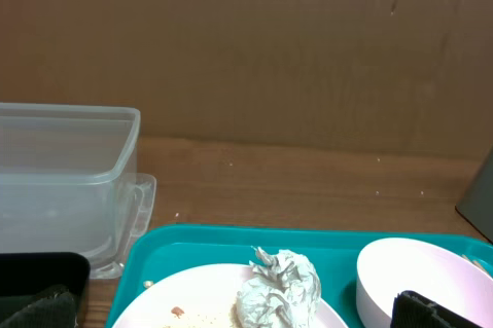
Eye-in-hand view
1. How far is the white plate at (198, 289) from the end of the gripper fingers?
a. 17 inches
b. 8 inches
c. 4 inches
b.
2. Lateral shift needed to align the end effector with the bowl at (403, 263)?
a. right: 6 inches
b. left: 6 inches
a.
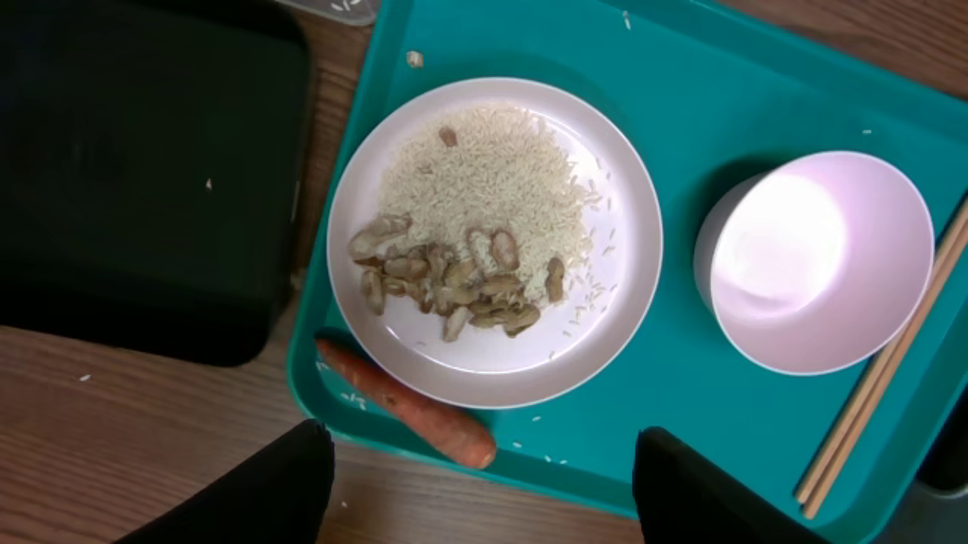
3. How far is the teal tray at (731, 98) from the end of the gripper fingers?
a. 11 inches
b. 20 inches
a.
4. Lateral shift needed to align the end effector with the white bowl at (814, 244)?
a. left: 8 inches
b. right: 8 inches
b.
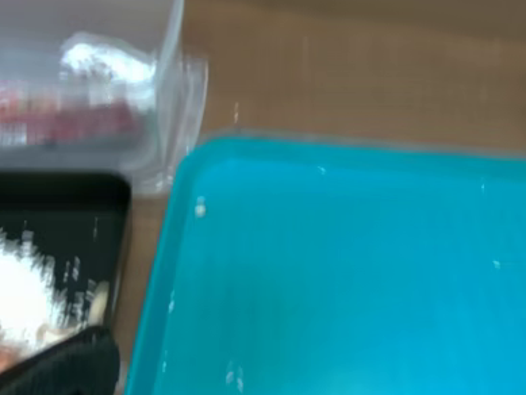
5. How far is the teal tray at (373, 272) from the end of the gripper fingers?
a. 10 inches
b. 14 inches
a.
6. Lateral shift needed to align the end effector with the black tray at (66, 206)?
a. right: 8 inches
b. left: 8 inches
b.
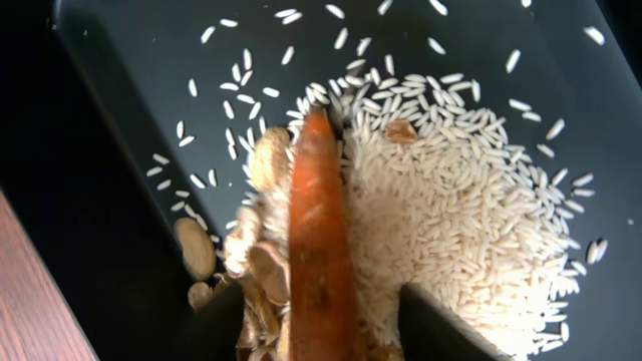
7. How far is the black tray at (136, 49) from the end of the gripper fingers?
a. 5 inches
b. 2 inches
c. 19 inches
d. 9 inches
a.
